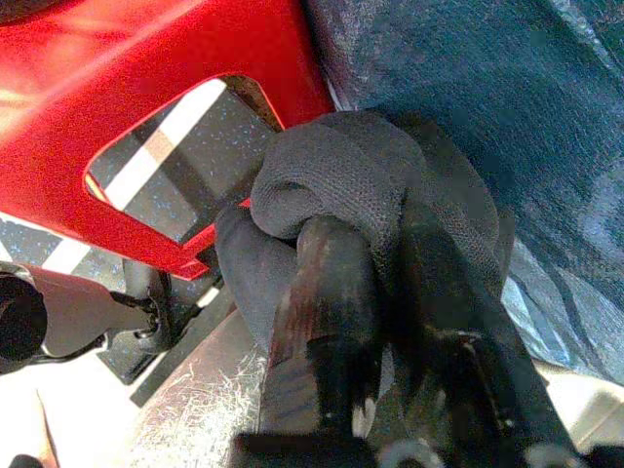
### depth from camera for pixel column 69, row 182
approximately 29.3 cm

### Along the optical axis, what's the offset from pixel column 555, row 303 to pixel column 20, row 365?
approximately 9.3 cm

### Is pixel column 573, row 90 less than 8 cm away from where the picture was taken? Reply YES or NO.
NO

### Estimate how far pixel column 20, row 365 lies from pixel column 69, row 182 in the physical scene.
approximately 18.8 cm

